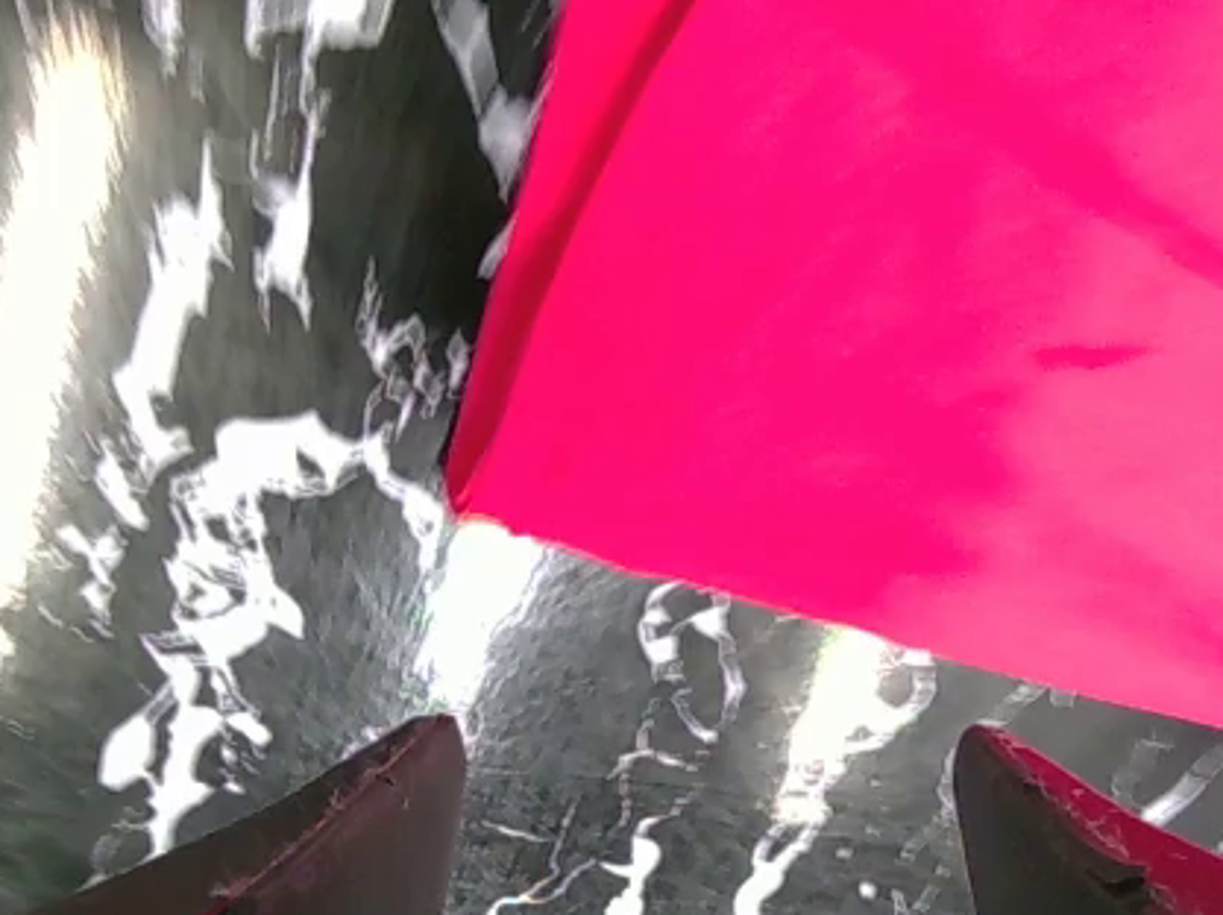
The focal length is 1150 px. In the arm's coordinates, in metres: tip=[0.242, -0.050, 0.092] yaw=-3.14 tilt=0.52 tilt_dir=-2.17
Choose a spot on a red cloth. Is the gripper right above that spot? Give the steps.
Red cloth: at (1107, 288)
Spot straight below the gripper: (577, 513)
Offset right in the image ≈ 0.113 m
Offset up in the image ≈ 0.039 m
Image right, in the arm's axes = (cos(yaw), sin(yaw)) = (cos(-3.14), sin(-3.14)) = (-1.000, -0.002)
Image up, in the arm's axes = (-sin(yaw), cos(yaw)) = (0.002, -1.000)
Move = offset right × image right + offset up × image up = 0.113 × (-1.000, -0.002) + 0.039 × (0.002, -1.000) = (-0.113, -0.039) m
Target = tip + move = (0.242, -0.050) + (-0.113, -0.039) = (0.129, -0.089) m
Length of the move = √((-0.113)² + (-0.039)²) = 0.120 m
Lined up (within 0.02 m)? 0.120 ≥ 0.02, so no
